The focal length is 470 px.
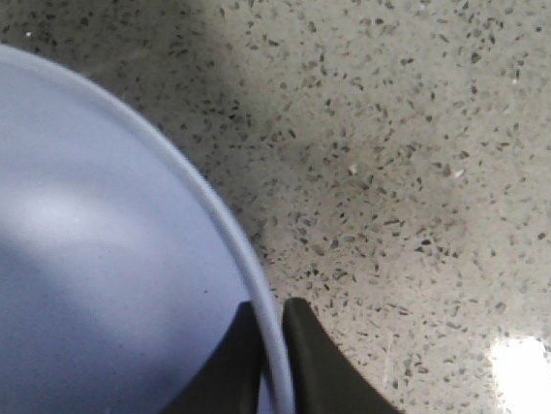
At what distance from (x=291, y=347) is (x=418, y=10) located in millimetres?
109

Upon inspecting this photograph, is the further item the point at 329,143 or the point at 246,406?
the point at 329,143

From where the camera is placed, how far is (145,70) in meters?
0.157

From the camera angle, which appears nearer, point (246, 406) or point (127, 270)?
point (246, 406)

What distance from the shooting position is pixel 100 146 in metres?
0.126

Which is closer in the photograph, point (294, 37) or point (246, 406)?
point (246, 406)

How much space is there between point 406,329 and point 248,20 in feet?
0.361

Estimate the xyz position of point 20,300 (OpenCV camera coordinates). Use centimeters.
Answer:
(-8.2, 3.0, 15.5)

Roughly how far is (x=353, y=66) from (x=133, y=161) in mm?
73

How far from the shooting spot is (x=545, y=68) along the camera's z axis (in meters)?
0.140

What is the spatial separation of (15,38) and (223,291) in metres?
0.111

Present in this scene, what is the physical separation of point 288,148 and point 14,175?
82 millimetres

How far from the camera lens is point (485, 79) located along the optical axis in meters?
0.143

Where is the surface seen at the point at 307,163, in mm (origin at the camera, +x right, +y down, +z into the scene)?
(10, -14, 152)

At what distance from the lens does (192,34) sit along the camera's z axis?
15.4 centimetres

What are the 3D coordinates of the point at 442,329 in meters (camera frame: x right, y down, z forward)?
(0.052, 0.038, 0.150)

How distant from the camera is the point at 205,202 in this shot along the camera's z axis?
0.128m

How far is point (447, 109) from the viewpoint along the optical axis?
0.475 feet

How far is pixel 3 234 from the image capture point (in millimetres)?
151

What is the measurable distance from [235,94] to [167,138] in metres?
0.027

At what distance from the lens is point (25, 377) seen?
15.5 cm
